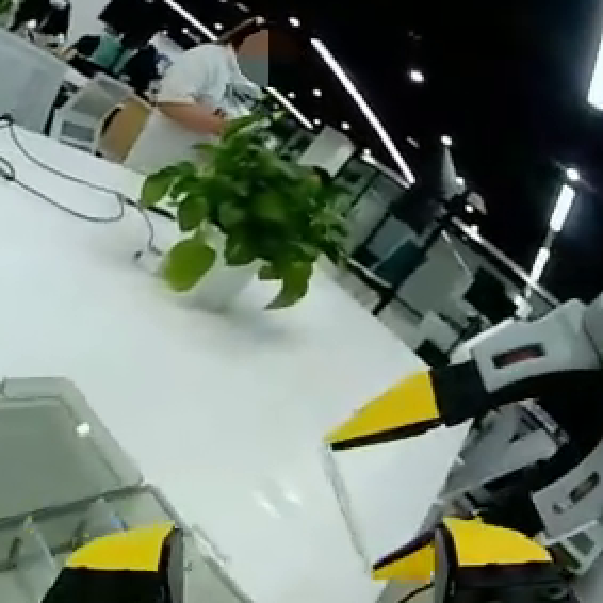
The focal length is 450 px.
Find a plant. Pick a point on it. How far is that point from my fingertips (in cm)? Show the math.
Where the fingertips would meet: pixel (316, 539), depth: about 11.6 cm
Plant: pixel (273, 209), depth: about 64.7 cm
Forward = object depth - fingertip depth = 64.7 - 11.6 = 53.1 cm
Right of the fingertips: about -4.8 cm
Down from the fingertips: about -23.5 cm
Distance = sqrt(forward^2 + right^2 + down^2) = sqrt(53.1^2 + (-4.8)^2 + (-23.5)^2) = 58.3 cm
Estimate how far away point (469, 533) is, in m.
0.093
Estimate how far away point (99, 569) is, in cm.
7.9
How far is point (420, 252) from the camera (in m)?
2.137
